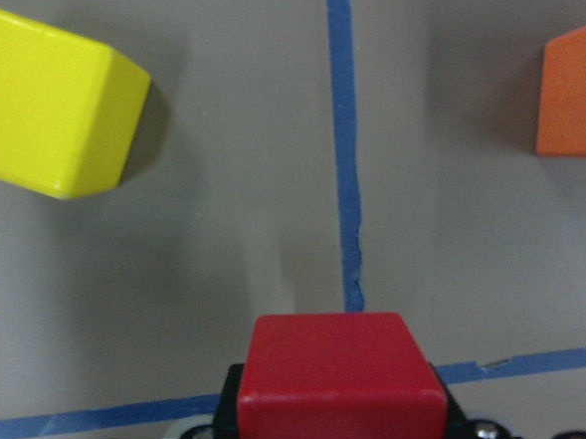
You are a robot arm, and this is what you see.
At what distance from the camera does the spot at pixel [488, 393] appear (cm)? It's 21.4 cm away.
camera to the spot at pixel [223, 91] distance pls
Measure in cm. 19.0 cm.
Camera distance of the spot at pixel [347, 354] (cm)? Roughly 12.4 cm from the viewpoint.
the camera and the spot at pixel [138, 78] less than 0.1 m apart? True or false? False.
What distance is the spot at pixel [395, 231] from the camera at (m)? Roughly 0.202 m.
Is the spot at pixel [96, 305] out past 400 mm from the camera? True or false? False.
